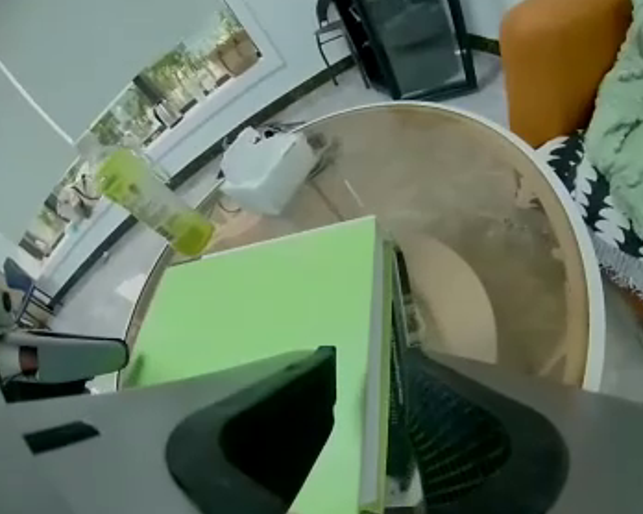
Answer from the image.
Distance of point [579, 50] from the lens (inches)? ~7.0 inches
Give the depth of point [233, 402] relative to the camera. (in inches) ~3.0 inches
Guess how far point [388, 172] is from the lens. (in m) ~0.310 metres
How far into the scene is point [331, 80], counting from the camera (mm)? ~1835 millimetres
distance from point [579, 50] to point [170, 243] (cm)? ~58.2 centimetres
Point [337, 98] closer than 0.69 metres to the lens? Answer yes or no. no
